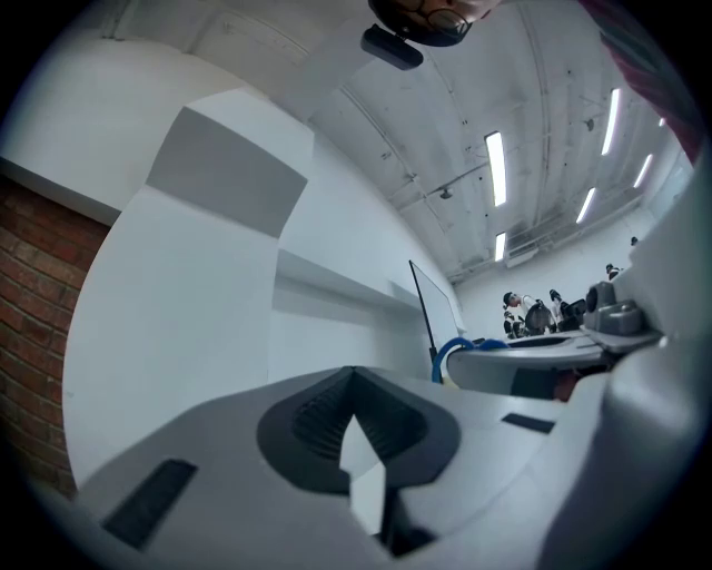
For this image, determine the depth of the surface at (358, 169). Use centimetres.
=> 171.9
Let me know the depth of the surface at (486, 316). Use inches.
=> 160.5
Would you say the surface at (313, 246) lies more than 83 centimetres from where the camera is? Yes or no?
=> No
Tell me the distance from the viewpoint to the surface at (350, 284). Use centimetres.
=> 79.0
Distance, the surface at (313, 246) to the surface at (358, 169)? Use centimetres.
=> 162.5
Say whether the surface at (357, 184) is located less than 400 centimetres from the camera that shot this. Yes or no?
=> Yes
